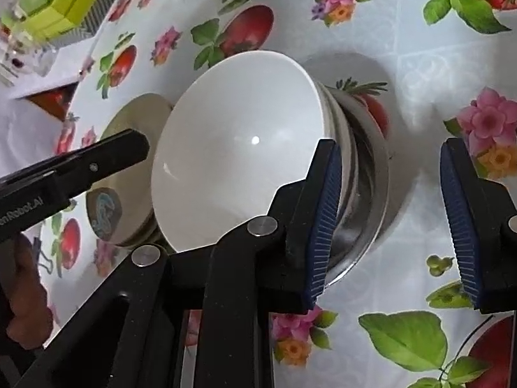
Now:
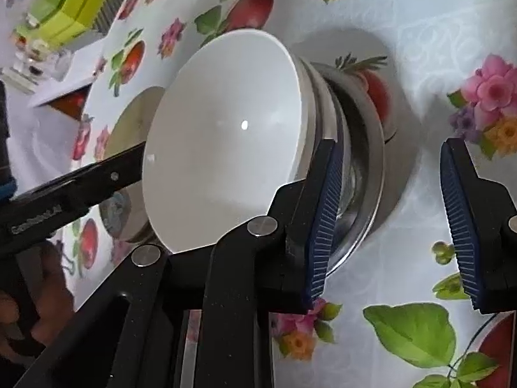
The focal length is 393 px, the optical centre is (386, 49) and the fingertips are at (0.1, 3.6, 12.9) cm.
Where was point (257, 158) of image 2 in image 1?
[265, 173]
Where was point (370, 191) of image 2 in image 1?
[376, 207]
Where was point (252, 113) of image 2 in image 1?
[262, 129]
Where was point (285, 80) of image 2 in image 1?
[297, 101]
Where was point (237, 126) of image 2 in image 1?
[247, 141]
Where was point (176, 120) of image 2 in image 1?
[188, 131]
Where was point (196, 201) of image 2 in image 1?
[205, 210]
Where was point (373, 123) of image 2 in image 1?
[378, 143]
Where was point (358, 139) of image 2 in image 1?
[365, 163]
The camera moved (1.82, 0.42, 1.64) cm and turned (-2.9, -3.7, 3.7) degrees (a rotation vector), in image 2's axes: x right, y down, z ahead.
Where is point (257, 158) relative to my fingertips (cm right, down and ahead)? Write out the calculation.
Same point in image 1: (265, 173)
Lens distortion: large, but it mostly cancels out here
Corrected for the turn = (265, 173) rotated by (2.9, 3.7, -3.7) degrees = (301, 156)
Shift in x = 301 - 257 = 44 px
Pixels from centre = 301 - 386 = -85 px
Depth = (focal length * move right - pixels from centre * move ahead) / shift = (393 * 1.82 - (-85) * 1.64) / 44 = (715.26 - (-139.4)) / 44 = 854.66 / 44 = 19.4 cm
Right of the camera ≈ -6.8 cm
Down from the camera ≈ 5.8 cm
From the fingertips = (right, down, depth) - fingertips = (-6.8, 5.8, 19.4) - (0.1, 3.6, 12.9) = (-6.9, 2.2, 6.5) cm
Is that point where the fingertips would close? no
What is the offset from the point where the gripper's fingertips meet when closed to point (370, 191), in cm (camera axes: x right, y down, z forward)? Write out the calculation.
Same point in image 1: (376, 207)
Lens distortion: small
Corrected for the turn = (376, 207) rotated by (2.9, 3.7, -3.7) degrees = (411, 184)
Shift in x = 411 - 370 = 41 px
Pixels from centre = 411 - 386 = 25 px
Depth = (focal length * move right - pixels from centre * move ahead) / shift = (393 * 1.82 - 25 * 1.64) / 41 = (715.26 - 41) / 41 = 674.26 / 41 = 16.4 cm
Right of the camera ≈ -0.7 cm
Down from the camera ≈ 6.2 cm
From the fingertips = (right, down, depth) - fingertips = (-0.7, 6.2, 16.4) - (0.1, 3.6, 12.9) = (-0.8, 2.6, 3.5) cm
Is that point where the fingertips would close? no
